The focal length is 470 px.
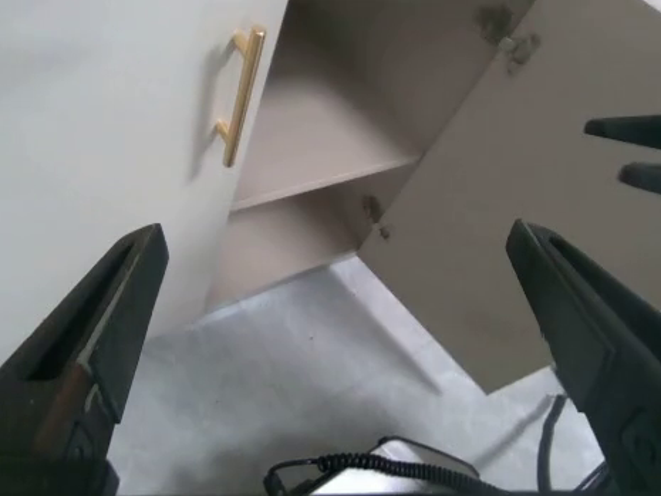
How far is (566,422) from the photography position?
1094mm

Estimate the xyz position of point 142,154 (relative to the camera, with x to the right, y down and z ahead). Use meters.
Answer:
(-0.155, -0.077, 0.373)

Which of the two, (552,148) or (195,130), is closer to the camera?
(195,130)

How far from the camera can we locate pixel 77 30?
0.257 meters

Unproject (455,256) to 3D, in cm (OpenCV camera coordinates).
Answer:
(21.1, 1.5, 80.1)

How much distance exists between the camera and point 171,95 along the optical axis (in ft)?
1.116

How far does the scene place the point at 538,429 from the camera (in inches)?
42.99

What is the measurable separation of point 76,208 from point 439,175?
0.551 m

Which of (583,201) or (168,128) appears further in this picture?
(583,201)

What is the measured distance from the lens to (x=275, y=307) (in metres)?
0.948

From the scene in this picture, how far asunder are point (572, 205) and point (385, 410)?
1.786 ft

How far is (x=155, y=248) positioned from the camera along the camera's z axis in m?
0.122

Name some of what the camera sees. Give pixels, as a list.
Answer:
- gold handle [243,98]

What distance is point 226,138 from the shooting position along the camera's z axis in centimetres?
41.2

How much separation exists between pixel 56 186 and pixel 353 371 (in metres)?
0.728

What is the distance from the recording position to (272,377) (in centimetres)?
88.0

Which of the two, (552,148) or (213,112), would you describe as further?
(552,148)

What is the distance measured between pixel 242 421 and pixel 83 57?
2.293ft
